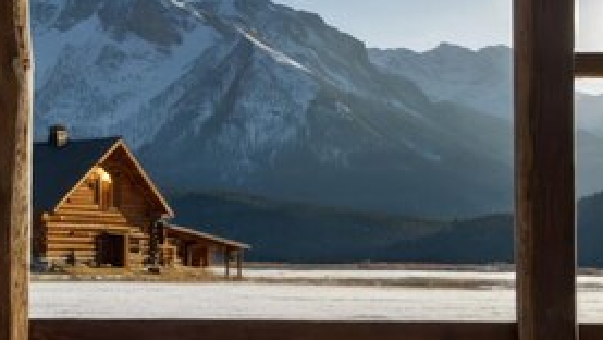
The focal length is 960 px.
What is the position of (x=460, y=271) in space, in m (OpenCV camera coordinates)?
(6.62, 4.32, 41.80)

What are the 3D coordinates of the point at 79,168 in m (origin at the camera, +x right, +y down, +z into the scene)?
(-7.11, -0.06, 30.36)

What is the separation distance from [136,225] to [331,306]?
1643cm

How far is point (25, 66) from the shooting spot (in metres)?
2.35

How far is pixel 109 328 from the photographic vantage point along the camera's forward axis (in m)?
2.36

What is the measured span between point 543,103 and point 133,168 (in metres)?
30.3

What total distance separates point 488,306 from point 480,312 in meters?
1.59

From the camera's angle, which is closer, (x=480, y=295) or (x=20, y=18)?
(x=20, y=18)

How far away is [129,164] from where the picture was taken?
105ft

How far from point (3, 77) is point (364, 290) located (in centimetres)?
2108

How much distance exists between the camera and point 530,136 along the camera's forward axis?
2.58 metres

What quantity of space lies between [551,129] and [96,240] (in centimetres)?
2949

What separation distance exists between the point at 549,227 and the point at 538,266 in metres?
0.10

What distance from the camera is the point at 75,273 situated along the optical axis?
88.0 feet

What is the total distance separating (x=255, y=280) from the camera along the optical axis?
93.8ft

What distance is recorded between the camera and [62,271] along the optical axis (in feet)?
89.7

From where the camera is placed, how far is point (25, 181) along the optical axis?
2.31m

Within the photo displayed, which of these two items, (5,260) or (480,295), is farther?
(480,295)

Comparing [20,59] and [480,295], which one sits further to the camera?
[480,295]

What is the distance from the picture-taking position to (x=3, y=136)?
229cm

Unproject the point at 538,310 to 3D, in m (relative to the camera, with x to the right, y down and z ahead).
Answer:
(0.59, 0.36, 2.52)
